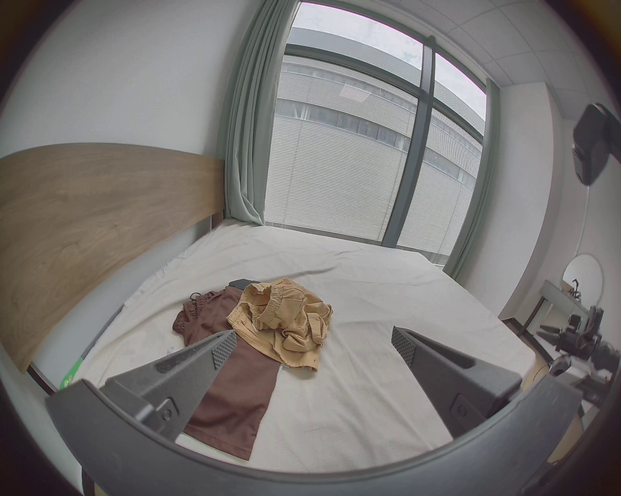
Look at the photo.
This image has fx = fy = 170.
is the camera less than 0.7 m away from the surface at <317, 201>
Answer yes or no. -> No.
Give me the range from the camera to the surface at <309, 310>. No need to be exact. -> 0.5 m.
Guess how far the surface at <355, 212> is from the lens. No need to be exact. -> 1.5 m.
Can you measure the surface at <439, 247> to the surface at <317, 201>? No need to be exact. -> 1.6 m.
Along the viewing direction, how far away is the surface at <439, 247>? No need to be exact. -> 1.7 m.
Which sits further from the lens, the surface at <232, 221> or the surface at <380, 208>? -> The surface at <380, 208>.
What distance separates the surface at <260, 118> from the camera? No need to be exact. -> 1.0 m.
